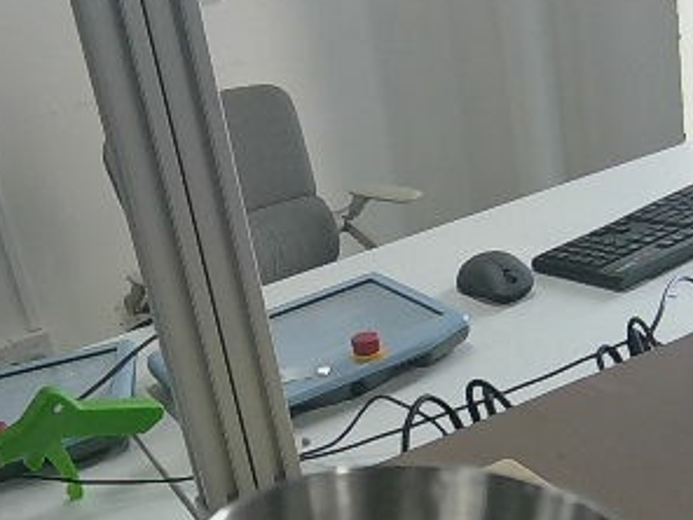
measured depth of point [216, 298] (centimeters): 61.4
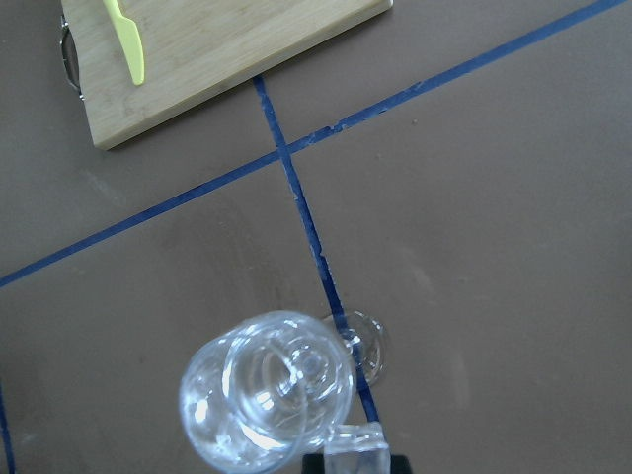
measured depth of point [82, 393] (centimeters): 46.9
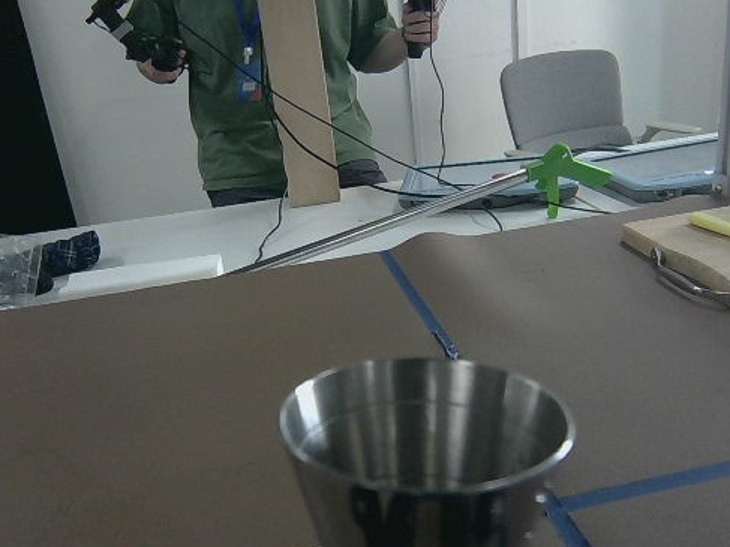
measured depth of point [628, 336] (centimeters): 48.2
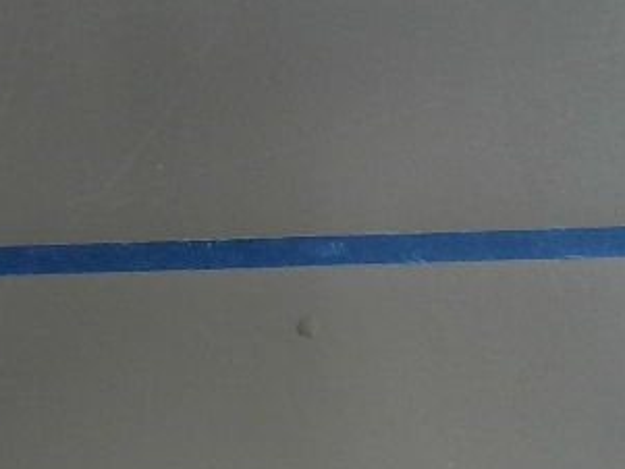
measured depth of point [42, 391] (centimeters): 32.8
